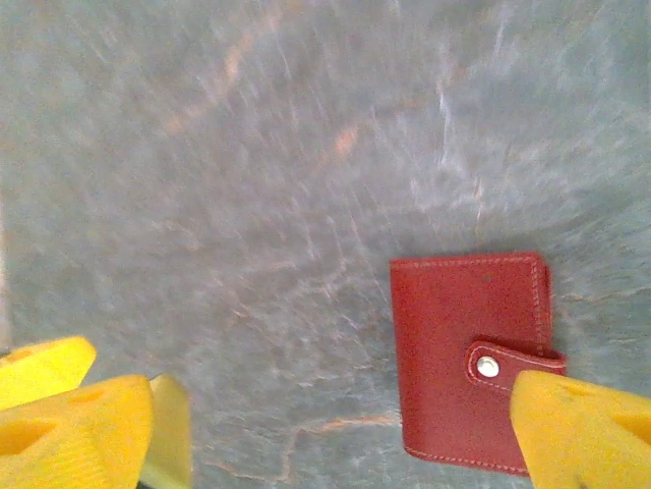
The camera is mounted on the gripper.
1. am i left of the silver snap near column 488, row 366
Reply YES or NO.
YES
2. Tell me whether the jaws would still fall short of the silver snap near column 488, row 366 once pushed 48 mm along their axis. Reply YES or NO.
YES
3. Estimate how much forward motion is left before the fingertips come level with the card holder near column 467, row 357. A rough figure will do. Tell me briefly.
About 79 mm.
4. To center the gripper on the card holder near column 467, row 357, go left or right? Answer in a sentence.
That's right.
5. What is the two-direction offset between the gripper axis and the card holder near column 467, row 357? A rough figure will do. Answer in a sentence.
It's 66 mm right and 61 mm down in the gripper's frame.
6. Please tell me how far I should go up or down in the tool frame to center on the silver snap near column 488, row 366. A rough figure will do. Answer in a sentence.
Move the gripper 61 mm down.
